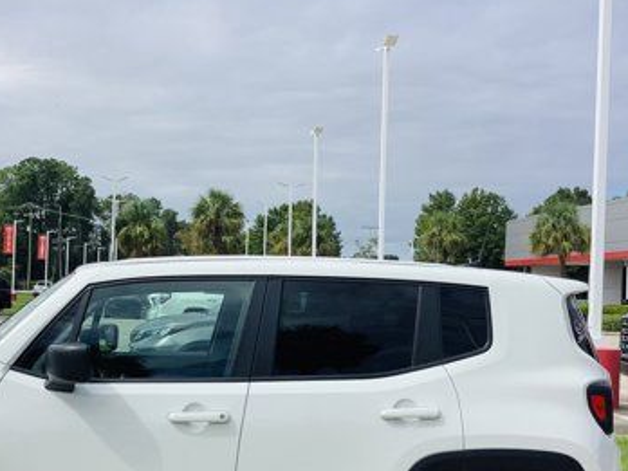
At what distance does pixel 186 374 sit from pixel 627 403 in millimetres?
11264

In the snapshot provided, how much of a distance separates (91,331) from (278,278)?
0.88 metres

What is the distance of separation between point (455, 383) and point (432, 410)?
18cm

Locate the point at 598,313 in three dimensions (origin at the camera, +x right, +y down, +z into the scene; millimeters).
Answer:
(3672, 1023, 13713)

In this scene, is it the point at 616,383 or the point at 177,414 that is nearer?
the point at 177,414

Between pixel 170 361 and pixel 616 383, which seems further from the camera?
pixel 616 383

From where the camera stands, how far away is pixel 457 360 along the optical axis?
4.64 metres

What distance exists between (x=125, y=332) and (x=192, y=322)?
308 millimetres

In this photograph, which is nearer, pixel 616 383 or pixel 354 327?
pixel 354 327

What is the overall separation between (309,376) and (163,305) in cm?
74

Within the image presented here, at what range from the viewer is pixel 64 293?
14.7ft

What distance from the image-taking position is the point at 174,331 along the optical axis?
4.58m

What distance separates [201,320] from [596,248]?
1034 cm

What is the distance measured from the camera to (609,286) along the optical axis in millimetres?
57835

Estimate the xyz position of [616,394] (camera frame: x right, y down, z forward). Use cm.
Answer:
(380, 202, 1328)

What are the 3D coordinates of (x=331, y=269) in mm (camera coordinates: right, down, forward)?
(76, 159, 4718)

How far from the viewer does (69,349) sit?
414 centimetres

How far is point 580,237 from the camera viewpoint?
63164 mm

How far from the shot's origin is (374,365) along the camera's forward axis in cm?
459

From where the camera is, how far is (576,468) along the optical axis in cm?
455

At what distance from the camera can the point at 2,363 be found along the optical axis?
170 inches
